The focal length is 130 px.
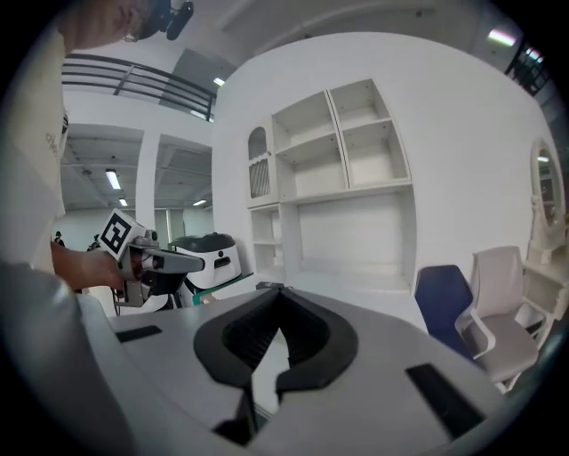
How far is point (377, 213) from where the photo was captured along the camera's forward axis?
0.716 meters

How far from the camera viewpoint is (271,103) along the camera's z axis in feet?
3.549

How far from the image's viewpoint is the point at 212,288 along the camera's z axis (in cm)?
93.1

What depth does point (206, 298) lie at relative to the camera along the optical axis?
74.3 cm

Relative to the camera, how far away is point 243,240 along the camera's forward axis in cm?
141.2

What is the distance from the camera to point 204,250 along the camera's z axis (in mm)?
962

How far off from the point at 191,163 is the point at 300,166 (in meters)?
2.540

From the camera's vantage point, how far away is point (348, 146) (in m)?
0.723

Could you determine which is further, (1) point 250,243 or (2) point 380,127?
(1) point 250,243

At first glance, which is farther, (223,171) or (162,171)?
(162,171)

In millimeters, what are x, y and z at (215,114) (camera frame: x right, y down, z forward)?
(-1123, -1833, 1727)

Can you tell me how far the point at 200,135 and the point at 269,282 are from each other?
2.174 metres

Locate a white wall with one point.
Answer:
[462,106]

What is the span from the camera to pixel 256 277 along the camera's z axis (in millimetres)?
931

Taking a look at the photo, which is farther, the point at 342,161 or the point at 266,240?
the point at 266,240

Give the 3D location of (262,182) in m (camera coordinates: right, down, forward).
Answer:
(-0.137, -0.286, 0.880)

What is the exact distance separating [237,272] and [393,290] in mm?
1200

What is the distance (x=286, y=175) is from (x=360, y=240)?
2.168 feet
